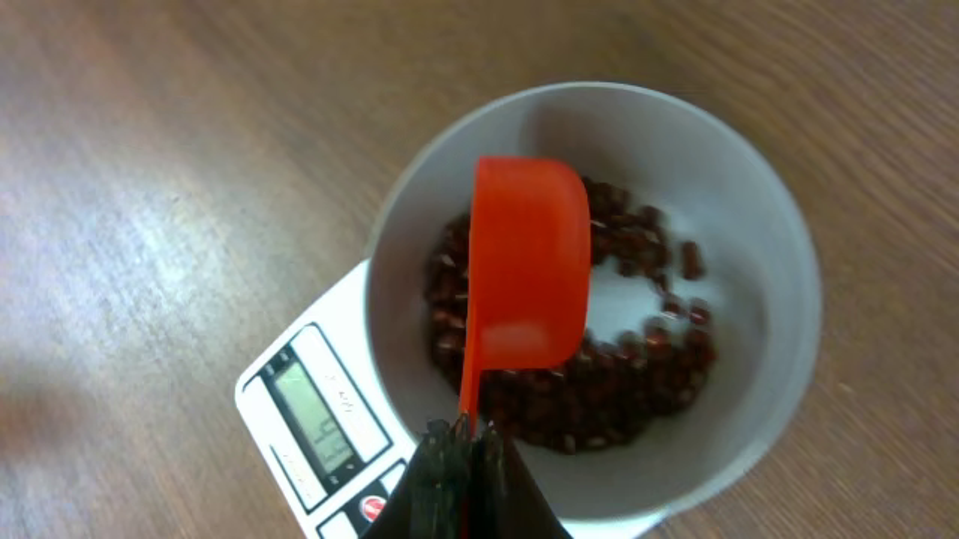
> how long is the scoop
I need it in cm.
~5.6 centimetres
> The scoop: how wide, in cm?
~2.9 centimetres
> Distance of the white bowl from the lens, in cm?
~15.0 centimetres
